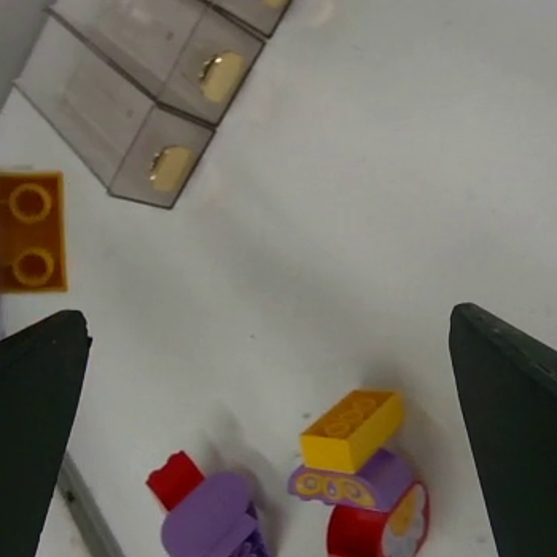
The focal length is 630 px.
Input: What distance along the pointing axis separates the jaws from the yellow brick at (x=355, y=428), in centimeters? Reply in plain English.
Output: The axial distance from the jaws to the yellow brick at (x=355, y=428) is 5.7 cm.
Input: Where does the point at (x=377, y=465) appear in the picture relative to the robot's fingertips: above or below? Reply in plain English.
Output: In the picture, the point at (x=377, y=465) is below the robot's fingertips.
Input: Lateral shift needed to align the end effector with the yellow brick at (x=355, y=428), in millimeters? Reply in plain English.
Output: Measured sideways from the fingers, the position of the yellow brick at (x=355, y=428) is 41 mm to the right.
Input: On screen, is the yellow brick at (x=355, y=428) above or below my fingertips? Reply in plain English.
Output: In the photo, the yellow brick at (x=355, y=428) is below the fingertips.
